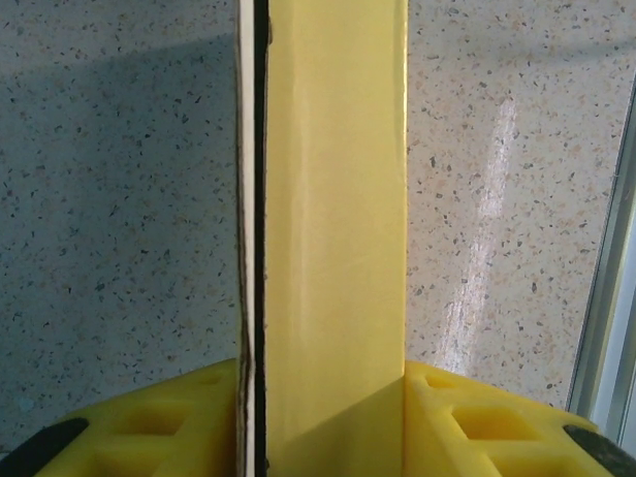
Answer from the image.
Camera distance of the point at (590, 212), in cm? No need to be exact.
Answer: 21 centimeters.
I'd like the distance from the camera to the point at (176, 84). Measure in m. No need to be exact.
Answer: 0.21 meters.
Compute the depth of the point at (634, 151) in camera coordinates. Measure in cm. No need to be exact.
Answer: 21 centimeters.
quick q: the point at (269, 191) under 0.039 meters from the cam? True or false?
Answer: False.
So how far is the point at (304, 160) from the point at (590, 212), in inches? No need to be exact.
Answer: 8 inches.
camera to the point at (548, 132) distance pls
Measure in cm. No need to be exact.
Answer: 21 centimeters.
